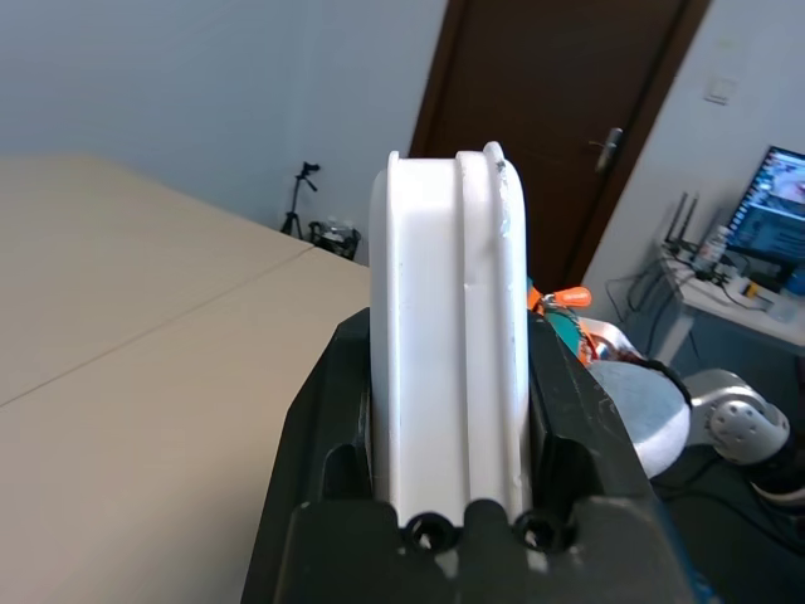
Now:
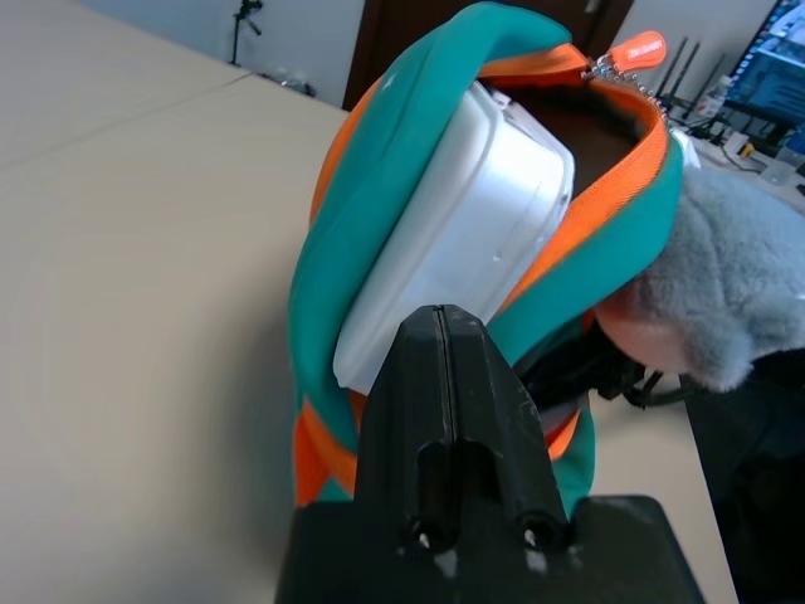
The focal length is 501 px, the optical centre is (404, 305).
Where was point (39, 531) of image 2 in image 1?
[195, 576]
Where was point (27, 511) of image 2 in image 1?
[187, 563]
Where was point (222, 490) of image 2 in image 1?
hidden
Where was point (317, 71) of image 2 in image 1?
[363, 218]
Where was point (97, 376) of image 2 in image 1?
[223, 476]
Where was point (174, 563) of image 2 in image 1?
out of view
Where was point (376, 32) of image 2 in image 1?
hidden
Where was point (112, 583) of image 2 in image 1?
out of view
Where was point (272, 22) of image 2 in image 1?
[326, 180]
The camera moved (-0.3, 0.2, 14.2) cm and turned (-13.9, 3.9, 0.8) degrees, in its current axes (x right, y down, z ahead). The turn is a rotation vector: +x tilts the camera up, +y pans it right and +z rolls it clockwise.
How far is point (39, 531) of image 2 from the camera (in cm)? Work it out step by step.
Same point in image 1: (195, 576)
Lens distortion: small
With the camera's turn undone = (195, 576) rotated by (13.9, -3.9, -0.8) degrees = (178, 443)
Disparity in x = 178 - 39 = 139 px
Pixels from centre = 178 - 404 = -226 px
Depth = (focal length * move right - pixels from centre * move ahead) / disparity = (501 * (-0.3) - (-226) * 14.2) / 139 = (-150.3 - (-3209.2)) / 139 = 3058.9 / 139 = 22.0 cm
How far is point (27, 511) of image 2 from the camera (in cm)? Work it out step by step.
Same point in image 1: (187, 563)
Lens distortion: small
With the camera's turn undone = (187, 563) rotated by (13.9, -3.9, -0.8) degrees = (169, 432)
Disparity in x = 169 - 27 = 142 px
Pixels from centre = 169 - 404 = -235 px
Depth = (focal length * move right - pixels from centre * move ahead) / disparity = (501 * (-0.3) - (-235) * 14.2) / 142 = (-150.3 - (-3337)) / 142 = 3186.7 / 142 = 22.4 cm
